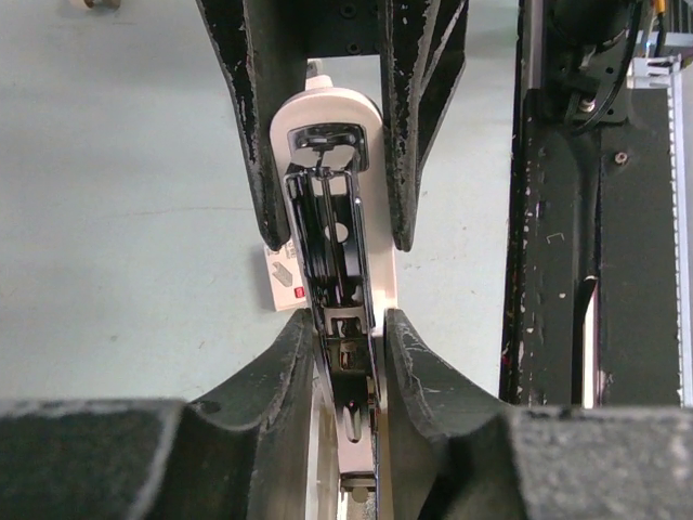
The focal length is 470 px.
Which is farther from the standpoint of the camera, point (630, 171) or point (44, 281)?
point (44, 281)

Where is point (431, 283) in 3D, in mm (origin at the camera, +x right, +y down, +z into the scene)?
(70, 19, 382)

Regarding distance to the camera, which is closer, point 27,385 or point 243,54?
point 243,54

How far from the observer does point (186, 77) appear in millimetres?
451

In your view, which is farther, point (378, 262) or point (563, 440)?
point (378, 262)

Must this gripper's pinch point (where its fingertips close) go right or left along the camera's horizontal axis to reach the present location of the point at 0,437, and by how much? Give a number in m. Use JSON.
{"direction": "left", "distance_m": 0.026}

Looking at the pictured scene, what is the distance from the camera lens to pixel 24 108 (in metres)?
0.461

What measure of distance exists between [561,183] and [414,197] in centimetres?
31.3

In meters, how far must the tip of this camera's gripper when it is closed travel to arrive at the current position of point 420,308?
0.237

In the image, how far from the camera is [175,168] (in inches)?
16.89

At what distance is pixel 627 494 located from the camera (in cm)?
3.0

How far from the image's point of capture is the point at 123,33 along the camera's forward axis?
0.471 meters

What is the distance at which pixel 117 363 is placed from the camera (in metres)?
0.392

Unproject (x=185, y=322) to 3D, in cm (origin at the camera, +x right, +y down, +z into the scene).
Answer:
(-13.5, 5.2, 39.5)

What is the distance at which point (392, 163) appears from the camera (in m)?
0.118

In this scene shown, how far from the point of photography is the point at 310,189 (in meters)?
0.115

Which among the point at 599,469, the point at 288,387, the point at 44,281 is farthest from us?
the point at 44,281

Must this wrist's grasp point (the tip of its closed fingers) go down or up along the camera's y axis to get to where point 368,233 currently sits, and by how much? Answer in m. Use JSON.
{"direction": "up", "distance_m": 0.025}

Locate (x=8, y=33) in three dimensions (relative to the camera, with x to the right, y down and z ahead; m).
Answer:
(-0.348, -0.234, 0.485)

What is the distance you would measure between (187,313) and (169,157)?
0.483 feet

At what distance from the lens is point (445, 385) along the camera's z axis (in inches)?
3.29

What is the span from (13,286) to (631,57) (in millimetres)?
576

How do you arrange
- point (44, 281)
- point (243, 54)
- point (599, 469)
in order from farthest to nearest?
point (44, 281) > point (243, 54) > point (599, 469)

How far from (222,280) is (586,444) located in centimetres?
38.8

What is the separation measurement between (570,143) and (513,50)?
10.6 cm

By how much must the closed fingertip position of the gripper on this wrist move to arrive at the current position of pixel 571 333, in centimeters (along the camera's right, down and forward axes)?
(17.4, 3.9, 20.9)

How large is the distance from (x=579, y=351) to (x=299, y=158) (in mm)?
321
